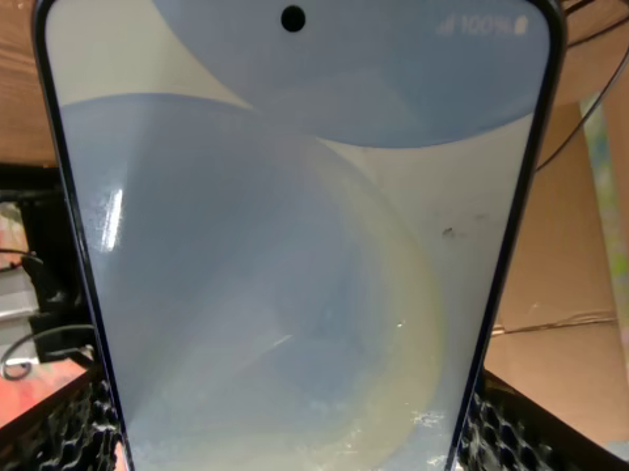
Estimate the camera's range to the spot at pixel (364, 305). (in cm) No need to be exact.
8 cm

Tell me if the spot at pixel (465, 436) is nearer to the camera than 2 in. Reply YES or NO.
NO

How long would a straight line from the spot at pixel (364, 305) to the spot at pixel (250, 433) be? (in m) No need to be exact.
0.04 m

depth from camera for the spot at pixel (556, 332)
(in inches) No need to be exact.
36 in

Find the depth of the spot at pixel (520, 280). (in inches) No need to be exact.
36 in

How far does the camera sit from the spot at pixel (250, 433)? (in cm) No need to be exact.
9 cm

